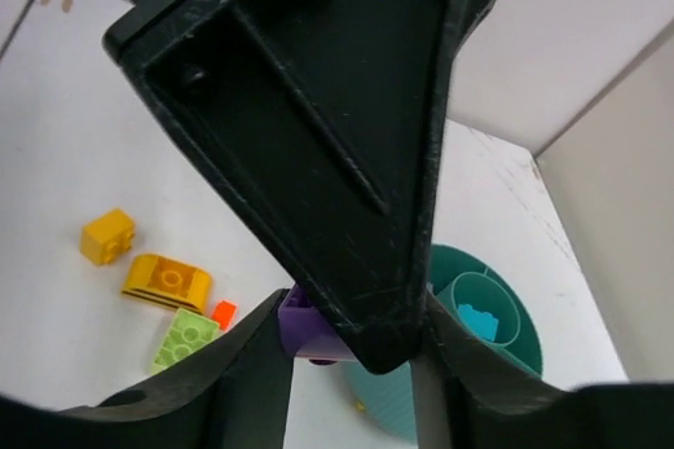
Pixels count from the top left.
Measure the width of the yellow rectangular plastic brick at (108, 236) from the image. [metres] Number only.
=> 0.043
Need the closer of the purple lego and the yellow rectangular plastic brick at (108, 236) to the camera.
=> purple lego
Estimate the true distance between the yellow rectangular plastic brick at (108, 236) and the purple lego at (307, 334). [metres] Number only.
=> 0.297
